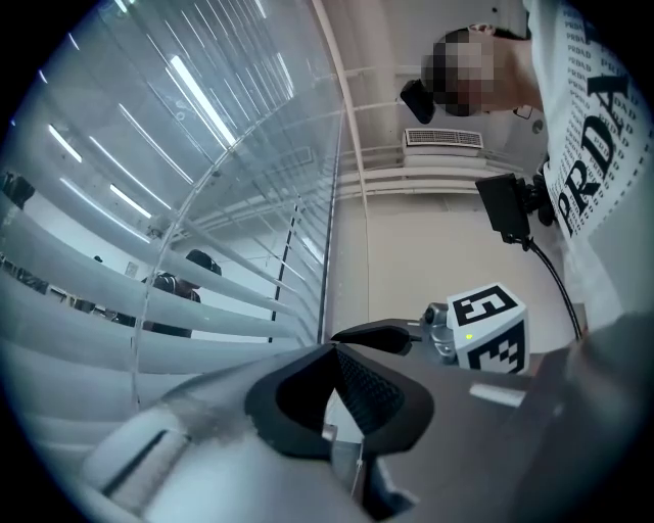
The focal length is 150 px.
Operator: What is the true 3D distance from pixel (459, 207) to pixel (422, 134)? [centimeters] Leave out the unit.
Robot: 112.8
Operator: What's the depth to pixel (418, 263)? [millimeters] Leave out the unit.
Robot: 1552
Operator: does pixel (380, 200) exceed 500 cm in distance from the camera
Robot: no
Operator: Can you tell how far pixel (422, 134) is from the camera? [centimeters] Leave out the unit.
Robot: 118.2
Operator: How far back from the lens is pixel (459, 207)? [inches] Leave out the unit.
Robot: 66.3
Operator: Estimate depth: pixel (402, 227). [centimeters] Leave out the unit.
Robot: 177.3
